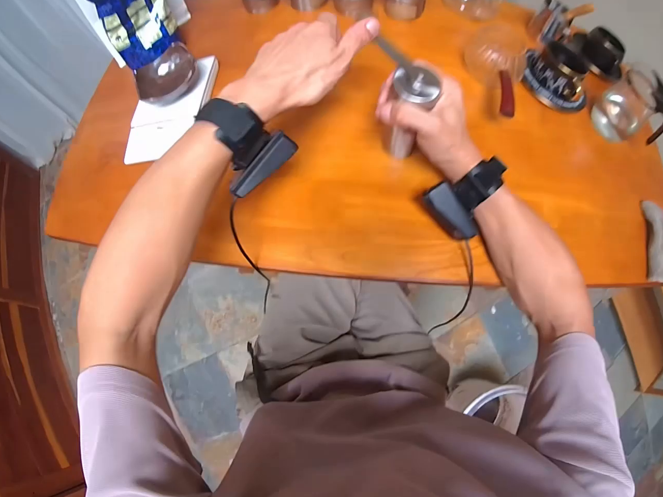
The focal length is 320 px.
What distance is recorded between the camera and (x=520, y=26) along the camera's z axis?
1.435ft

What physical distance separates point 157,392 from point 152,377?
1.3 centimetres

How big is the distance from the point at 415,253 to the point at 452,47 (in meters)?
0.356

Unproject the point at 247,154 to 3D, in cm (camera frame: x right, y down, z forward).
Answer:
(-7.0, -7.7, 25.0)

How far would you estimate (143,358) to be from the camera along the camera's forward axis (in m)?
0.202

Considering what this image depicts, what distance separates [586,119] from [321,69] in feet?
1.520

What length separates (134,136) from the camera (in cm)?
40.2

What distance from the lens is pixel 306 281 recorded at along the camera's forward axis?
0.495m

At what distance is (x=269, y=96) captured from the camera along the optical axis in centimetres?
22.9

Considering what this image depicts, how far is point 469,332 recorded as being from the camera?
101.7cm

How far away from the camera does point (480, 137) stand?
38.9 cm

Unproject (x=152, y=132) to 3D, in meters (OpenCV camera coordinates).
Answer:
(-0.274, -0.169, 0.402)

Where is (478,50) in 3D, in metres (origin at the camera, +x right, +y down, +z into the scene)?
(0.217, -0.295, 0.370)

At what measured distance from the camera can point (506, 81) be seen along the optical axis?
0.334 metres

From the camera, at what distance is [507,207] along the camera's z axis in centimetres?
29.9

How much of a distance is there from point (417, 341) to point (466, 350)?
60.2 cm

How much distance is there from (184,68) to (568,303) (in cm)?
60.6
